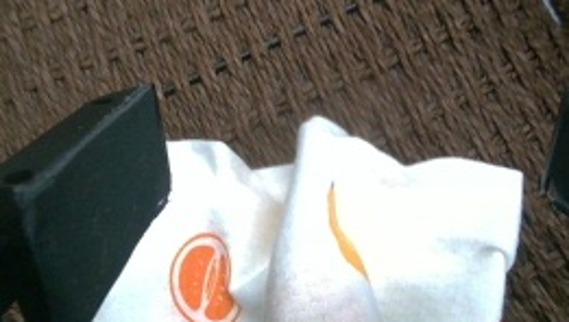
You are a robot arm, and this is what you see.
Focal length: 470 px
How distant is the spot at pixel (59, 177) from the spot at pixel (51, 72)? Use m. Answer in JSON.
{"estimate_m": 0.141}
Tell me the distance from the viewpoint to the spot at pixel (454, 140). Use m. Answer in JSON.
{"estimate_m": 0.185}
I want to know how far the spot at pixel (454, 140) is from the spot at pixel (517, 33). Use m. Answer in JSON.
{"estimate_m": 0.054}
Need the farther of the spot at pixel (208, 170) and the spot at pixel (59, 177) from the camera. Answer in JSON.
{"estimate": "spot at pixel (208, 170)"}
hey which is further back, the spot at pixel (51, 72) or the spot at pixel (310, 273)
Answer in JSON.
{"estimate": "spot at pixel (51, 72)"}
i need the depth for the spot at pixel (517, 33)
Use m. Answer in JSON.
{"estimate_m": 0.190}
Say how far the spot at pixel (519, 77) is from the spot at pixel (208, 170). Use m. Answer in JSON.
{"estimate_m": 0.130}
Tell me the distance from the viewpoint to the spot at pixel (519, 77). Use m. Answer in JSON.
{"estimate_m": 0.186}
